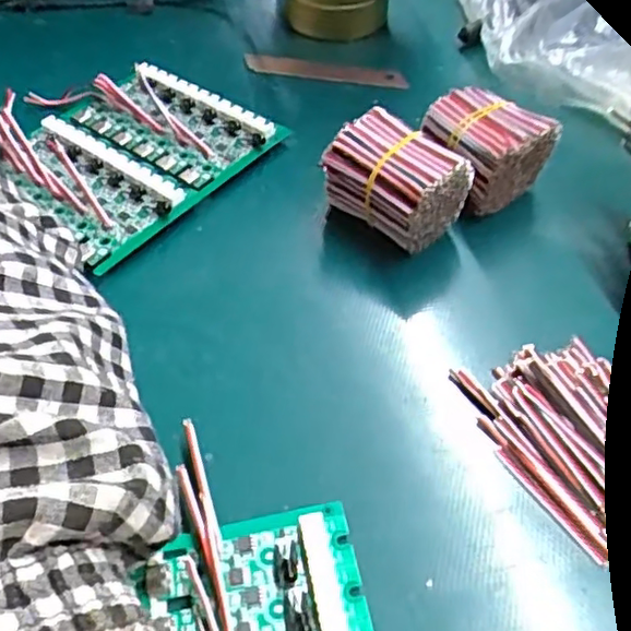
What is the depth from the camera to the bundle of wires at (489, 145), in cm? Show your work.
Edge pixels: (422, 118), (538, 176)
True size across the view: about 5.8 cm
Apparent size = sqrt((538 - 422)^2 + (176 - 118)^2) = 130 px
Focal length: about 670 px
Distance = focal length * true size / apparent size = 670 * 5.8 / 130 = 29.9 cm
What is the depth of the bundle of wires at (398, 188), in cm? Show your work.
Edge pixels: (331, 141), (457, 219)
True size across the view: about 6.3 cm
Apparent size = sqrt((457 - 331)^2 + (219 - 141)^2) = 148 px
Distance = focal length * true size / apparent size = 670 * 6.3 / 148 = 28.5 cm
